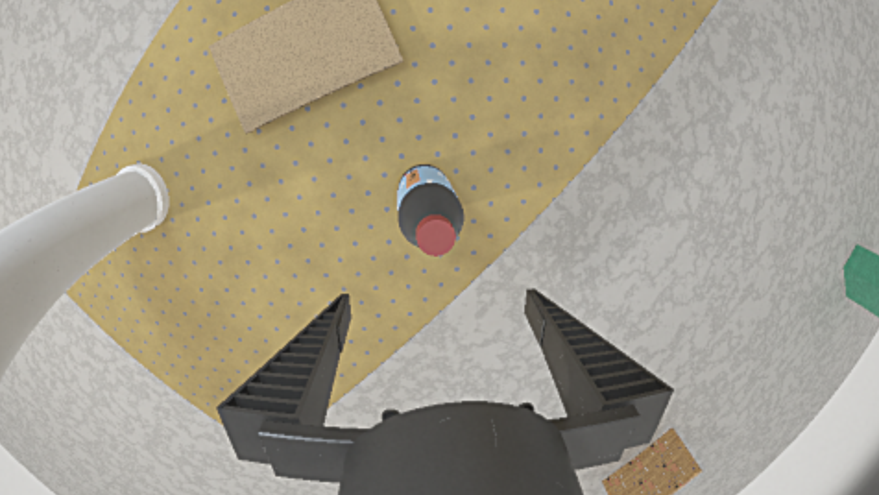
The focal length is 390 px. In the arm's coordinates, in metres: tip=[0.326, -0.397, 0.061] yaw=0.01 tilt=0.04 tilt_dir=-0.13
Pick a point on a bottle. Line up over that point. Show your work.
Bottle: pixel (429, 207)
Spot straight below the gripper: (424, 225)
Offset right in the image ≈ 0.005 m
Offset up in the image ≈ 0.006 m
Image right, in the arm's axes = (cos(yaw), sin(yaw)) = (cos(0.01), sin(0.01)) = (1.000, 0.010)
Image up, in the arm's axes = (-sin(yaw), cos(yaw)) = (-0.010, 1.000)
Move = offset right * image right + offset up * image up = 0.005 * (1.000, 0.010) + 0.006 * (-0.010, 1.000) = (0.005, 0.006) m
Target = tip + move = (0.326, -0.397) + (0.005, 0.006) = (0.331, -0.391) m
Length of the move = sqrt(0.005^2 + 0.006^2) = 0.008 m
Lined up before the move (within 0.02 m)? 0.008 < 0.02, so yes
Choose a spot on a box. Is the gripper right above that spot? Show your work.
Box: pixel (305, 50)
Spot straight below the gripper: (424, 225)
Offset right in the image ≈ -0.114 m
Offset up in the image ≈ 0.151 m
Image right, in the arm's axes = (cos(yaw), sin(yaw)) = (cos(0.01), sin(0.01)) = (1.000, 0.010)
Image up, in the arm's axes = (-sin(yaw), cos(yaw)) = (-0.010, 1.000)
Move = offset right * image right + offset up * image up = -0.114 * (1.000, 0.010) + 0.151 * (-0.010, 1.000) = (-0.116, 0.150) m
Target = tip + move = (0.326, -0.397) + (-0.116, 0.150) = (0.210, -0.247) m
Length of the move = sqrt((-0.116)^2 + 0.150^2) = 0.190 m
Lined up (within 0.02 m)? 0.190 >= 0.02, so no
